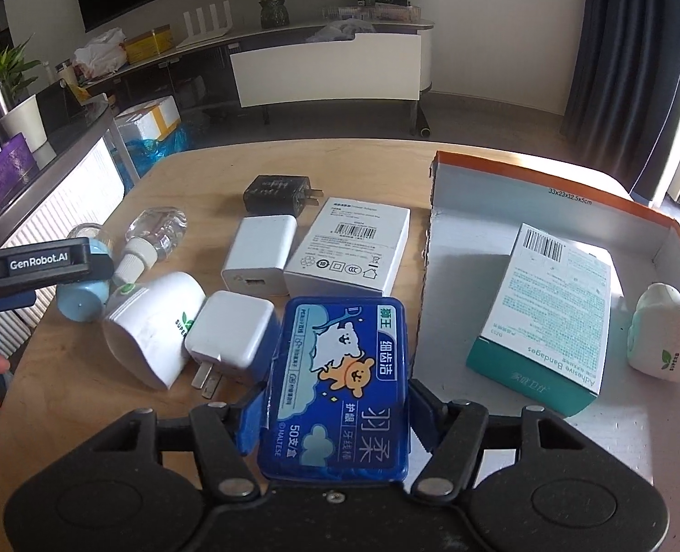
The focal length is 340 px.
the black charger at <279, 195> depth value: 24.9 cm
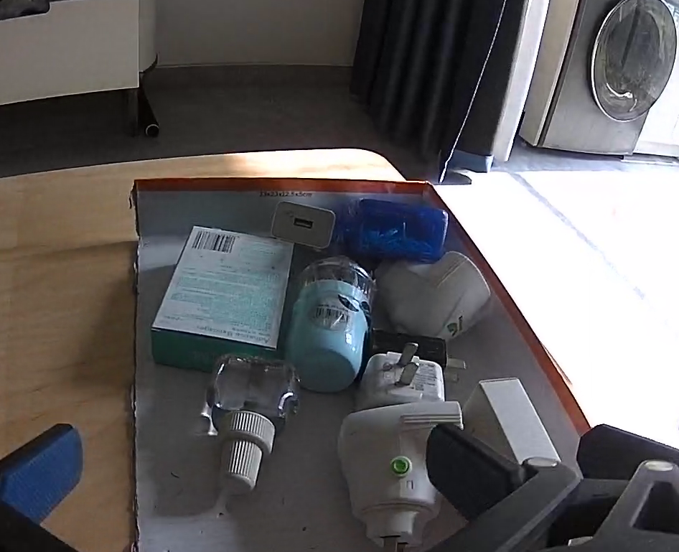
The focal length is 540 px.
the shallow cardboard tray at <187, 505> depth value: 23.0 cm
